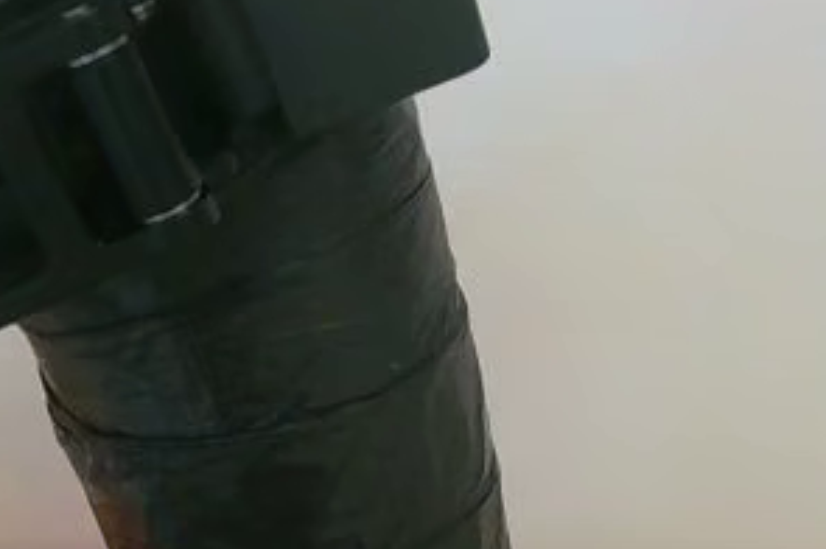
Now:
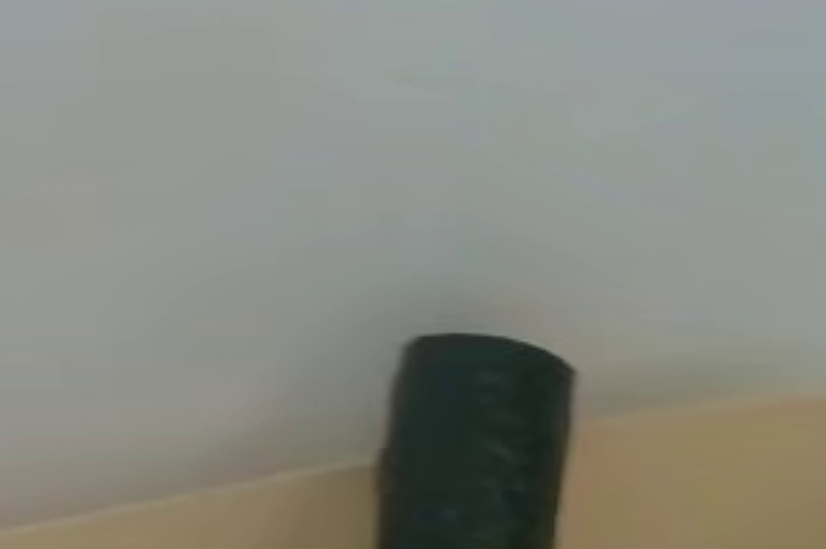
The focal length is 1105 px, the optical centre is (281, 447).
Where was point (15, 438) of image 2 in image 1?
[565, 528]
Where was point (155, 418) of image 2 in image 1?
[692, 535]
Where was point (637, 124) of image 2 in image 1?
out of view
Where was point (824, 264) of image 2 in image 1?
out of view
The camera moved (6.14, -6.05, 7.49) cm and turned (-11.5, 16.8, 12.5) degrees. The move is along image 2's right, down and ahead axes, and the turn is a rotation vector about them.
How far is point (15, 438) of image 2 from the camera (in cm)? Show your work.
In image 1: (565, 528)
Lens distortion: small
Without the rotation = (565, 528) rotated by (11.5, -16.8, -12.5) degrees = (224, 279)
Shift in x = 224 - 15 = 209 px
Pixels from centre = 224 - 281 = -57 px
Depth = (focal length * move right - pixels from centre * move ahead) / shift = (1105 * 6.14 - (-57) * 7.49) / 209 = (6784.7 - (-426.93)) / 209 = 7211.63 / 209 = 34.5 cm
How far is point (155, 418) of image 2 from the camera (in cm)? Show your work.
In image 1: (692, 535)
Lens distortion: small
Without the rotation = (692, 535) rotated by (11.5, -16.8, -12.5) degrees = (339, 262)
Shift in x = 339 - 155 = 184 px
Pixels from centre = 339 - 281 = 58 px
Depth = (focal length * move right - pixels from centre * move ahead) / shift = (1105 * 6.14 - 58 * 7.49) / 184 = (6784.7 - 434.42) / 184 = 6350.28 / 184 = 34.5 cm
